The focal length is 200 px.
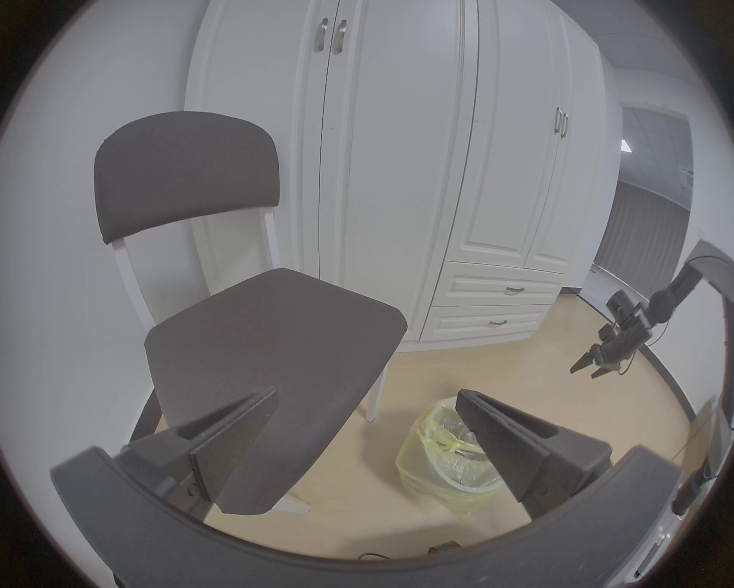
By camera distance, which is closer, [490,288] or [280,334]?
[280,334]

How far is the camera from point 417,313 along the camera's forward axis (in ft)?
2.42

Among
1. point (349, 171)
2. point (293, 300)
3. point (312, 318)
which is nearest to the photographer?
point (312, 318)

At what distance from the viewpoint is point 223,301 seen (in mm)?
341

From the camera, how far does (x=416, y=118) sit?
1.294ft

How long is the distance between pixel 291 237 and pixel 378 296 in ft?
1.11

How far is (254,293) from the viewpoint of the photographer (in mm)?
378

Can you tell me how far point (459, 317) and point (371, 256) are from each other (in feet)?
1.54

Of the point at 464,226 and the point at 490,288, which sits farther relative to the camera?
the point at 490,288

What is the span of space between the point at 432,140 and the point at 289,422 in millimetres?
653

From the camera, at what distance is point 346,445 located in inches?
19.95

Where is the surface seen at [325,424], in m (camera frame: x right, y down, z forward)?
(-0.043, 0.138, 0.186)

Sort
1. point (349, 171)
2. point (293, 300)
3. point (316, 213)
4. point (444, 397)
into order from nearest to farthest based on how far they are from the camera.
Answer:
point (293, 300), point (349, 171), point (316, 213), point (444, 397)

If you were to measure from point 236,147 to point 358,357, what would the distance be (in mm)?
464

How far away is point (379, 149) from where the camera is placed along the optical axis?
434 millimetres

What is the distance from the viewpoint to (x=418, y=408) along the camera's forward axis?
2.094 feet

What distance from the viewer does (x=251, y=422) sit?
0.221 feet

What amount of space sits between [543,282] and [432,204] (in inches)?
28.24

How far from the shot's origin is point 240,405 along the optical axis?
0.07m

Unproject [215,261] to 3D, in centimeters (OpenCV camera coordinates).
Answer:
(-47.6, -10.6, 52.5)

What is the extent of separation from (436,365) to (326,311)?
65.8 cm

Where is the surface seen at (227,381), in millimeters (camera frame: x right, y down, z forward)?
(-174, 107, 204)

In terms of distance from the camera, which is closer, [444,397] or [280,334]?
[280,334]
